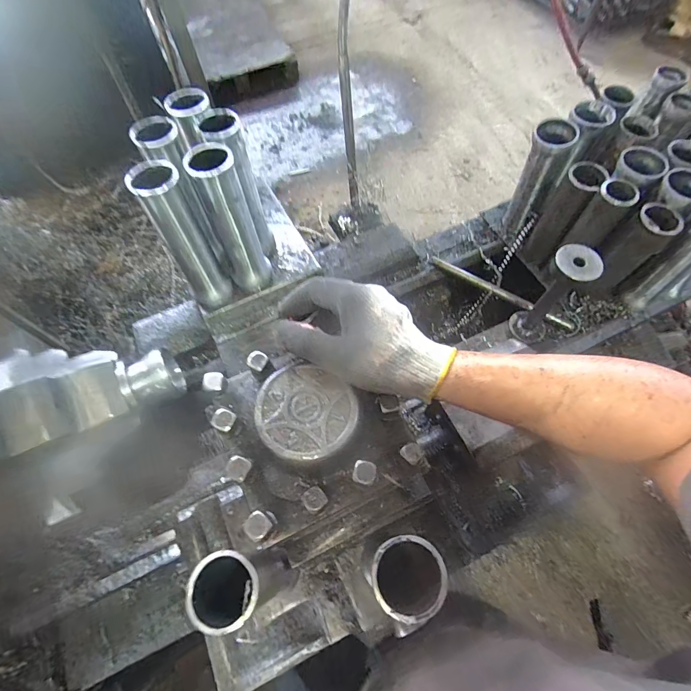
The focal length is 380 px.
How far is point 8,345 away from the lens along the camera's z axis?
0.714 meters

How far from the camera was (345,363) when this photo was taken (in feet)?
0.954

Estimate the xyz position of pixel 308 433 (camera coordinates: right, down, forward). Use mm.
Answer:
(-28, 68, 292)

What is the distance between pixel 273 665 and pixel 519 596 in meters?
1.052

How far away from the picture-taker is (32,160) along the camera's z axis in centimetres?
189.0

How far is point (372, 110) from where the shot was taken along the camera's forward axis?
218.4 cm

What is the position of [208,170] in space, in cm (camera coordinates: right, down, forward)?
(-14.4, -18.4, 40.0)

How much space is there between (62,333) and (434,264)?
133.5cm

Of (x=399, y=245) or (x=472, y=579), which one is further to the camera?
(x=472, y=579)

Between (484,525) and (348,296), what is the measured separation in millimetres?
343

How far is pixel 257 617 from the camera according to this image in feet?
1.376

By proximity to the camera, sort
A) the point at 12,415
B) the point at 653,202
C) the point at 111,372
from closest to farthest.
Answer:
the point at 12,415
the point at 111,372
the point at 653,202

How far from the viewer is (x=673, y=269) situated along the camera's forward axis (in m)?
0.528

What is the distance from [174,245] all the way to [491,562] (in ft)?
4.209

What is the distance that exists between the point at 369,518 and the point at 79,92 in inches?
94.72

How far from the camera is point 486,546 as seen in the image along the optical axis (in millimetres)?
447

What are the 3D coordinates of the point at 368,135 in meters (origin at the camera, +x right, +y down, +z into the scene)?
(0.128, -1.151, 2.080)

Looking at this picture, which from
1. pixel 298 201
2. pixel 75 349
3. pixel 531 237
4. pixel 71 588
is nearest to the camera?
pixel 71 588

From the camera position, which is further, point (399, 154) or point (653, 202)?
point (399, 154)

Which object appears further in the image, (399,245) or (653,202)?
(399,245)

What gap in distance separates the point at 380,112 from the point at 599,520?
7.272 ft

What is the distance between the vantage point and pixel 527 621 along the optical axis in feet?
3.675

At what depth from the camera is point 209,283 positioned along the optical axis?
0.519m
